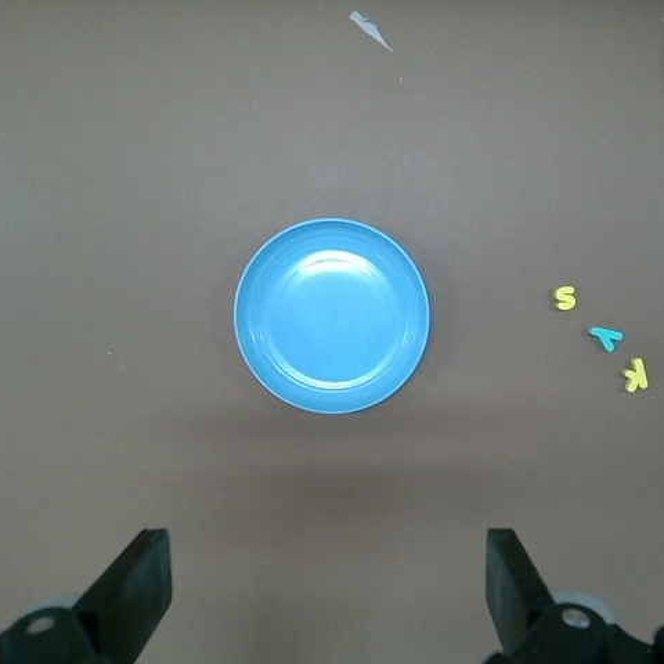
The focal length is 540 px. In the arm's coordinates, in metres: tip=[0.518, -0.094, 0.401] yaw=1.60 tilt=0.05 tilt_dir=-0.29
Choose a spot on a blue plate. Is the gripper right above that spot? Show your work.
Blue plate: at (329, 305)
Where the gripper would land: (359, 347)
Gap right in the image ≈ -0.030 m
Gap up in the image ≈ 0.044 m
Image right, in the arm's axes = (cos(yaw), sin(yaw)) = (cos(1.60), sin(1.60)) = (-0.029, 1.000)
Image up, in the arm's axes = (-sin(yaw), cos(yaw)) = (-1.000, -0.029)
Move = gap right · image right + gap up · image up = -0.030 · (-0.029, 1.000) + 0.044 · (-1.000, -0.029) = (-0.043, -0.031) m
Target = tip + move = (0.518, -0.094) + (-0.043, -0.031) = (0.475, -0.125) m
Length of the move = √((-0.043)² + (-0.031)²) = 0.053 m
Lined up (within 0.02 m)? 0.053 ≥ 0.02, so no
